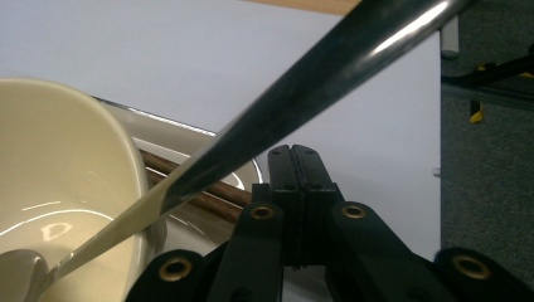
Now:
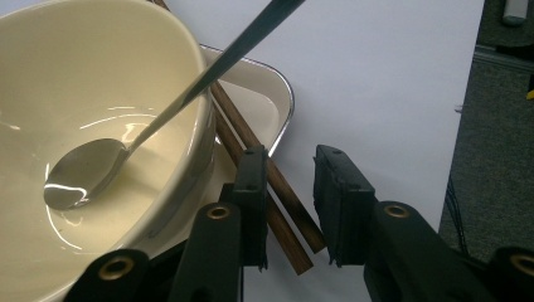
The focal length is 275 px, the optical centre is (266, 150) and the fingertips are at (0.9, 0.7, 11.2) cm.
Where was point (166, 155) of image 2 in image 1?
[107, 261]
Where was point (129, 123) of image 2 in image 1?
[48, 226]
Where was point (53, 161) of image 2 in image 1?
out of view
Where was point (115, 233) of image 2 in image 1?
out of view
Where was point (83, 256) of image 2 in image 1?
out of view
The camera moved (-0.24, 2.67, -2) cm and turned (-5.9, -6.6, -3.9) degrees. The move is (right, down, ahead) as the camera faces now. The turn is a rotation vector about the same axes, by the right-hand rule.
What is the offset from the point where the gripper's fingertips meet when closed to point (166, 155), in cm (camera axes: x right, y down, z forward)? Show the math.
In image 1: (107, 261)
Lens distortion: small
Corrected for the turn = (107, 261) rotated by (5.9, 6.6, 3.9) degrees = (146, 215)
Parallax in y = 215 - 155 = 60 px
Pixels from centre = 215 - 150 = 65 px
Depth = (focal length * move down - pixels from centre * move ahead) / parallax = (275 * 2.67 - 65 * (-2)) / 60 = (734.25 - (-130)) / 60 = 864.25 / 60 = 14.4 cm
Right of the camera = (x - centre x) * depth / focal length = (166 - 266) * 14.4 / 275 = -5.2 cm
Down from the camera = (y - centre y) * depth / focal length = (155 - 150) * 14.4 / 275 = 0.3 cm
From the fingertips = (right, down, depth) - fingertips = (-5.2, 0.3, 14.4) - (0.9, 0.7, 11.2) = (-6.1, -0.4, 3.2) cm
Between the fingers? no
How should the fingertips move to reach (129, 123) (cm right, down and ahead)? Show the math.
In image 1: (48, 226)
Lens distortion: small
Corrected for the turn = (48, 226) rotated by (5.9, 6.6, 3.9) degrees = (96, 179)
Parallax in y = 179 - 123 = 56 px
Pixels from centre = 179 - 150 = 29 px
Depth = (focal length * move down - pixels from centre * move ahead) / parallax = (275 * 2.67 - 29 * (-2)) / 56 = (734.25 - (-58)) / 56 = 792.25 / 56 = 14.1 cm
Right of the camera = (x - centre x) * depth / focal length = (129 - 266) * 14.1 / 275 = -7.0 cm
Down from the camera = (y - centre y) * depth / focal length = (123 - 150) * 14.1 / 275 = -1.4 cm
From the fingertips = (right, down, depth) - fingertips = (-7.0, -1.4, 14.1) - (0.9, 0.7, 11.2) = (-7.9, -2.1, 2.9) cm
Between the fingers? no
